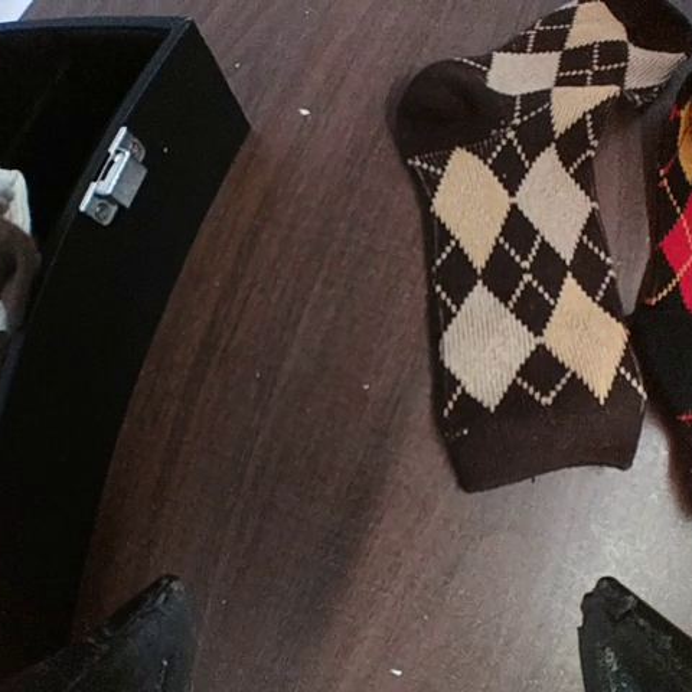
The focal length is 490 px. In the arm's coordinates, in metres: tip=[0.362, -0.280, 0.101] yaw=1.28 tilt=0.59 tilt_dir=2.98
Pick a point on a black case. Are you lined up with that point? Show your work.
Black case: at (56, 87)
Going straight down, the gripper lands at: (406, 533)
Error right in the picture ≈ -0.151 m
Error up in the picture ≈ 0.184 m
Picture right, in the arm's axes = (cos(yaw), sin(yaw)) = (cos(1.28), sin(1.28)) = (0.287, 0.958)
Picture up, in the arm's axes = (-sin(yaw), cos(yaw)) = (-0.958, 0.287)
Move = error right * picture right + error up * picture up = -0.151 * (0.287, 0.958) + 0.184 * (-0.958, 0.287) = (-0.220, -0.092) m
New position = tip + move = (0.362, -0.280) + (-0.220, -0.092) = (0.142, -0.372) m
Distance to move = sqrt((-0.220)^2 + (-0.092)^2) = 0.238 m
Lined up (within 0.02 m)? 0.238 >= 0.02, so no
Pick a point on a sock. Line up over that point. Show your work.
Sock: at (539, 392)
Going straight down, the gripper lands at: (406, 533)
Error right in the picture ≈ 0.050 m
Error up in the picture ≈ 0.054 m
Picture right, in the arm's axes = (cos(yaw), sin(yaw)) = (cos(1.28), sin(1.28)) = (0.287, 0.958)
Picture up, in the arm's axes = (-sin(yaw), cos(yaw)) = (-0.958, 0.287)
Move = error right * picture right + error up * picture up = 0.050 * (0.287, 0.958) + 0.054 * (-0.958, 0.287) = (-0.037, 0.063) m
New position = tip + move = (0.362, -0.280) + (-0.037, 0.063) = (0.325, -0.217) m
Distance to move = sqrt((-0.037)^2 + 0.063^2) = 0.073 m
Lined up before the move (within 0.02 m)? 0.073 >= 0.02, so no
